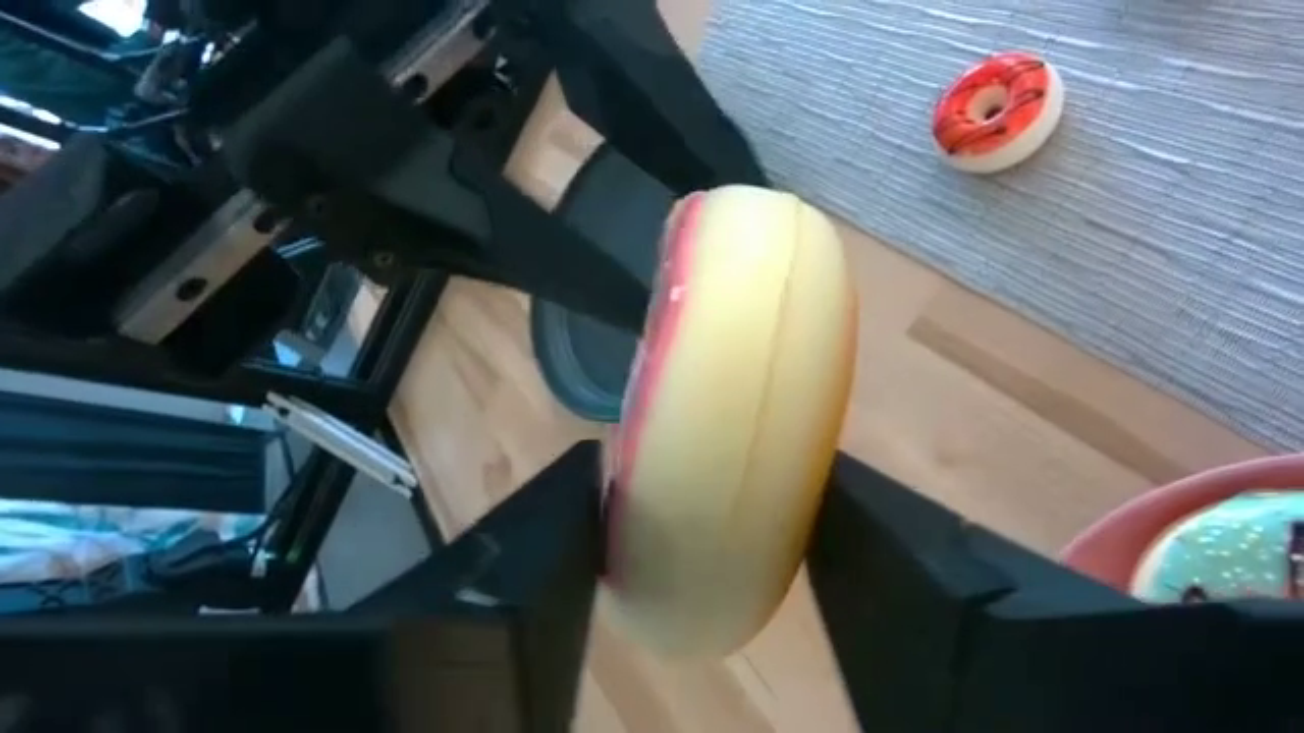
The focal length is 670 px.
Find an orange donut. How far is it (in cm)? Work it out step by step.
Location: (999, 110)
Endpoints: (962, 76), (1036, 149)
Apparent span = √((1036 - 962)² + (149 - 76)²) = 104 px
Real span ≈ 4.4 cm
Distance = focal length · real span / apparent span = 670 · 4.4 / 104 = 28.3 cm
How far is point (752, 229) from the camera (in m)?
0.089
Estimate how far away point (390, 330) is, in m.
0.636
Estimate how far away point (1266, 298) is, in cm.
21.3
